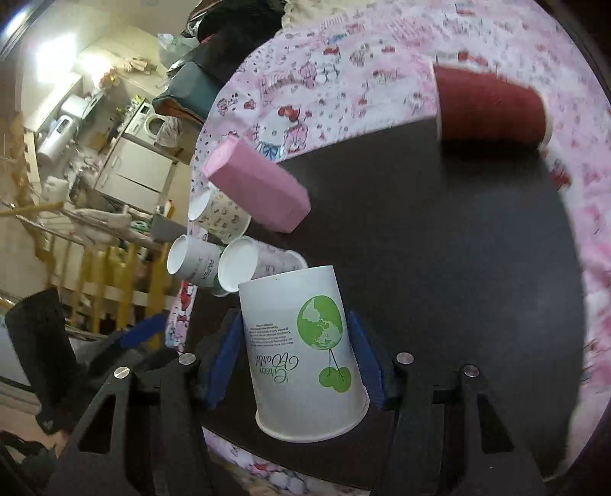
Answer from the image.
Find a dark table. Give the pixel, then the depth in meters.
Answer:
<439, 267>, 0.174 m
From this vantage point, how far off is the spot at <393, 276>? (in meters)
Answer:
0.198 m
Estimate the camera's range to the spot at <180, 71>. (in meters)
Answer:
0.446 m
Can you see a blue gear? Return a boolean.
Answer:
False
